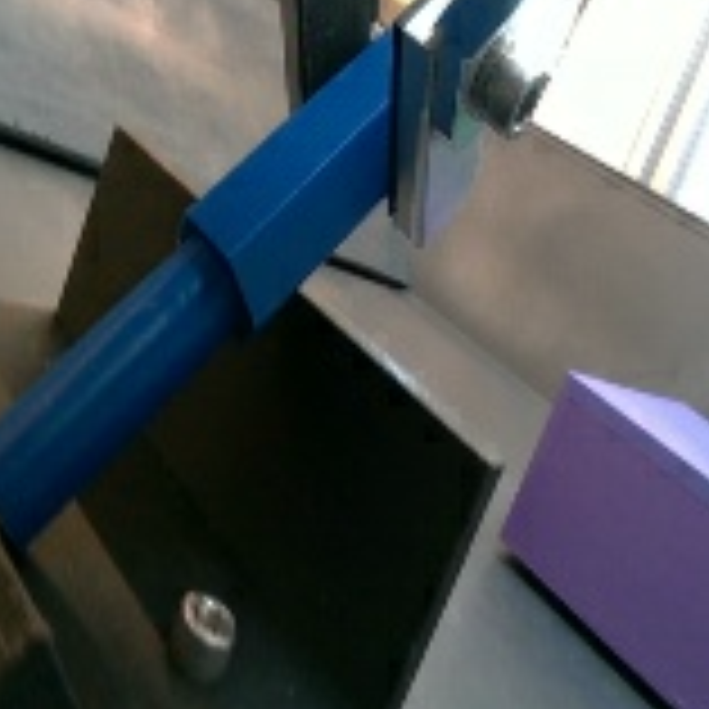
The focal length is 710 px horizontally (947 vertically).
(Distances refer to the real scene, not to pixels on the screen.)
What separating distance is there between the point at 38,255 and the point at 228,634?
156mm

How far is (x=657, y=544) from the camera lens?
21.7 cm

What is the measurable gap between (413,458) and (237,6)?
0.414 meters

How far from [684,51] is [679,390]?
0.226m

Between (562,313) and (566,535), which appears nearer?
(566,535)

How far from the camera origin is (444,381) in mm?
415

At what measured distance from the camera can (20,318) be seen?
172 millimetres

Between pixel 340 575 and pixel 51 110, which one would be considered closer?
pixel 340 575

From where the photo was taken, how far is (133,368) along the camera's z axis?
4.51 inches

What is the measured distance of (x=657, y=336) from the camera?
0.509 m

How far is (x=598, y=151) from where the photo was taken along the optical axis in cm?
61.4

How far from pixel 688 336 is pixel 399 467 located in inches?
17.29

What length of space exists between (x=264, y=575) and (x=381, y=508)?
1.14 inches

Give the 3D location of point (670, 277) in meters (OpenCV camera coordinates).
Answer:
(0.229, -0.042, 0.513)

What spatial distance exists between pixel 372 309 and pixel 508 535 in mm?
238

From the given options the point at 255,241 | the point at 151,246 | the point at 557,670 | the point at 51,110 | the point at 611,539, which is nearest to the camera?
the point at 255,241

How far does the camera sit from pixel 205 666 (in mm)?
110

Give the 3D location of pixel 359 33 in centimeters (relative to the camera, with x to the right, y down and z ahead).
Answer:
(0.1, -5.2, 14.9)

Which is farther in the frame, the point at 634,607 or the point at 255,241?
the point at 634,607

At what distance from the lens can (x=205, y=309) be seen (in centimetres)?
12.2

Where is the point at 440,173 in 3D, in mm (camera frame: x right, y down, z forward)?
(16, -26, 133)

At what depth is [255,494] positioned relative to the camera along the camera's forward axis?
0.468ft

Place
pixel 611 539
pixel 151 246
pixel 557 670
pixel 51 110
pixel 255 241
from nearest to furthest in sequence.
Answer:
1. pixel 255 241
2. pixel 151 246
3. pixel 557 670
4. pixel 611 539
5. pixel 51 110
